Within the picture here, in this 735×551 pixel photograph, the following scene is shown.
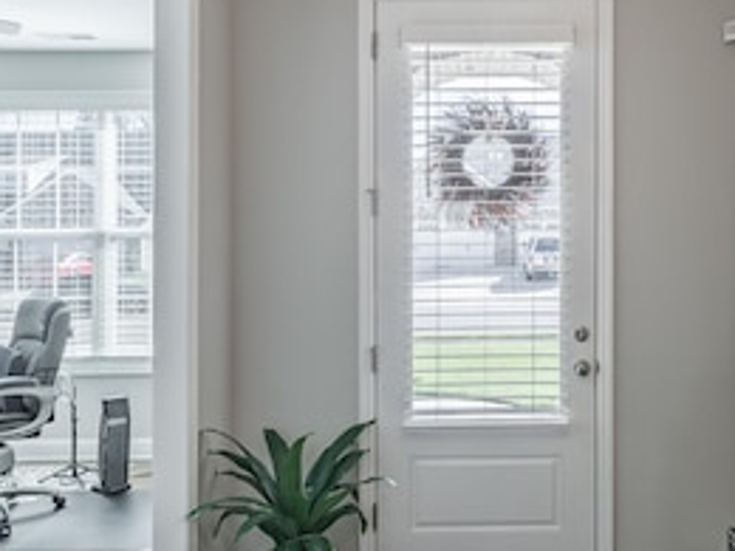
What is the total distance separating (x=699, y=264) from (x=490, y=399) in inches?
39.9

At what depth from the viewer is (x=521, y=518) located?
3548 mm

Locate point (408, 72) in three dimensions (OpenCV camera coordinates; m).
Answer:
(0.18, -0.81, 3.58)

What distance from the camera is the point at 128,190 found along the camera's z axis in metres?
6.38

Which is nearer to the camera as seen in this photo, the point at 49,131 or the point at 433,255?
the point at 433,255

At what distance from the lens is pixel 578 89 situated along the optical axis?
11.4ft

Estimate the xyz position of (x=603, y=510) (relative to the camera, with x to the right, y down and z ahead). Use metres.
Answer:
(0.97, 0.96, 3.48)

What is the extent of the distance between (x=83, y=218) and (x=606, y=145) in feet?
13.5

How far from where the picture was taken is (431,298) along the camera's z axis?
3.57 metres

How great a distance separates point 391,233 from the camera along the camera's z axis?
3590 mm

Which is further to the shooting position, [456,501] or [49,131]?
[49,131]

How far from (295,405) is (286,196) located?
842 mm

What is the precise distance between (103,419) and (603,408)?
10.6 ft

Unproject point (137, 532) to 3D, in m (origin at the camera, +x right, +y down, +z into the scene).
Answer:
(-1.14, 1.31, 4.72)

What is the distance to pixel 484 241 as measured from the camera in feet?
11.6

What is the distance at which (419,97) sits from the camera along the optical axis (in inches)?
140

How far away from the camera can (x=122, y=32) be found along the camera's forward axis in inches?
227

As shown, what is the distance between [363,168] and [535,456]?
1.36 metres

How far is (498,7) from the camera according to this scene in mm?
3526

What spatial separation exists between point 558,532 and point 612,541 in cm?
22

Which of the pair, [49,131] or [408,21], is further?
[49,131]
